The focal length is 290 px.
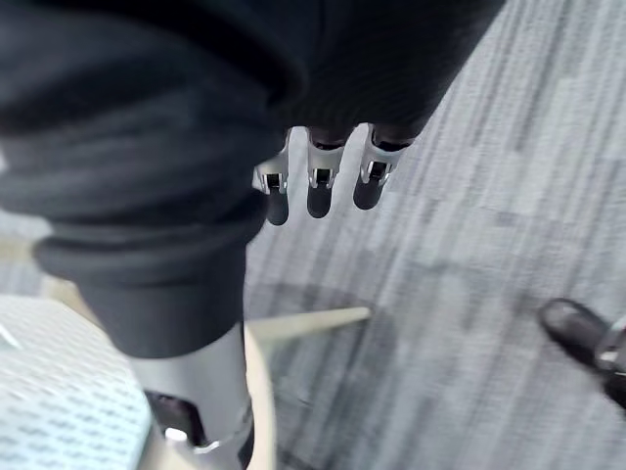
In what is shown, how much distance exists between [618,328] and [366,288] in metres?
0.377

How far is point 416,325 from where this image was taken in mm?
536

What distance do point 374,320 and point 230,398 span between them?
52.9cm

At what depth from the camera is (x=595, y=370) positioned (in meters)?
0.426

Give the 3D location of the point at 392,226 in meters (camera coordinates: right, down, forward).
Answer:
(0.174, -0.038, 0.578)

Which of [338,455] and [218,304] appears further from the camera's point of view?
[338,455]

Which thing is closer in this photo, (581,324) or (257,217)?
(257,217)

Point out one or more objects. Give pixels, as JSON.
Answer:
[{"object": "chair leg", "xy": [313, 321]}]

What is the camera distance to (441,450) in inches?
19.45

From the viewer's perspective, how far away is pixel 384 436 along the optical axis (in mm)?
531

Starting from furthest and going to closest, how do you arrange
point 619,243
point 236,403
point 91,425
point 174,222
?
point 619,243, point 91,425, point 236,403, point 174,222

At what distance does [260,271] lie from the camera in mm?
685

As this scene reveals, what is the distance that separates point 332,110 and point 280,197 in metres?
0.091

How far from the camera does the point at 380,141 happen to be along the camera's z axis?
0.124 metres

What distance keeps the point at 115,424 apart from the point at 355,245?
1.557 feet

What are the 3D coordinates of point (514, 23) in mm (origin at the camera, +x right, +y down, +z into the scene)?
(385, -408, 530)

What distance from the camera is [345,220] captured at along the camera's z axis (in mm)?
620

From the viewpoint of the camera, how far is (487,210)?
51.2cm
